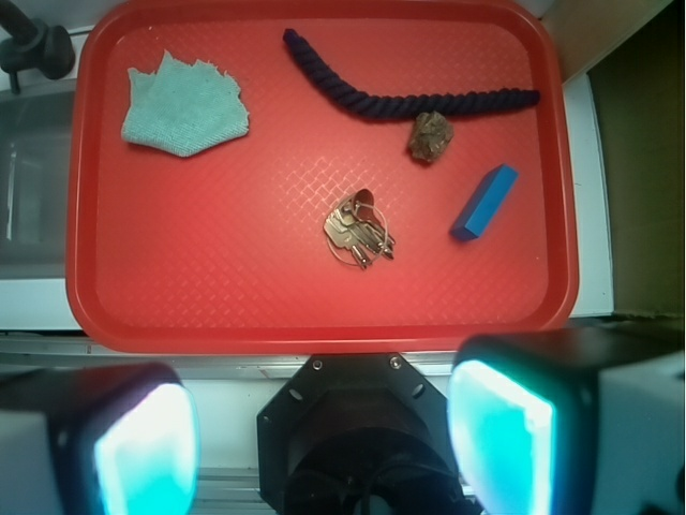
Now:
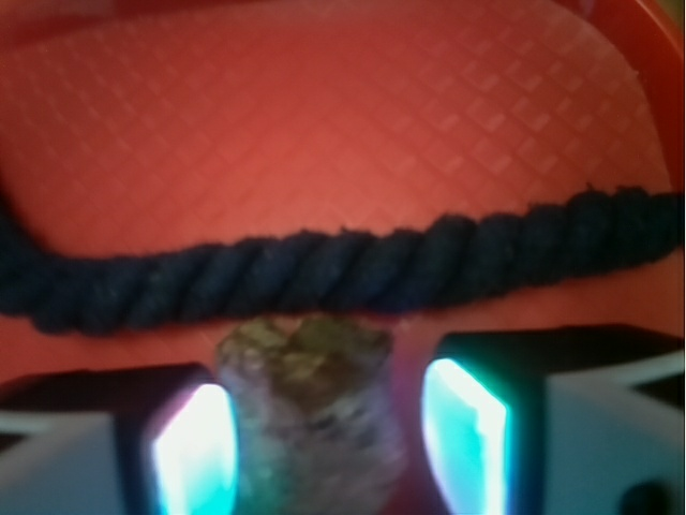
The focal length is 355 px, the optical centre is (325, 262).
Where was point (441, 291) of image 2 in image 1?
[470, 110]
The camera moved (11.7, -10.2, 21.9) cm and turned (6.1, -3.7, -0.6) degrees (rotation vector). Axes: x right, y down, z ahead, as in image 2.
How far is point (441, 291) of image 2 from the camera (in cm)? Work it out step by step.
Same point in image 1: (470, 110)
Lens distortion: small
With the camera's turn undone = (470, 110) rotated by (-6.1, 3.7, 0.6) degrees = (493, 151)
Disparity in y = 151 - 291 = -140 px
Pixels from centre = 151 - 262 = -111 px
Depth = (focal length * move down - pixels from centre * move ahead) / disparity = (355 * (-10.2) - (-111) * 21.9) / (-140) = (-3621 - (-2430.9)) / (-140) = -1190.1 / (-140) = 8.5 cm
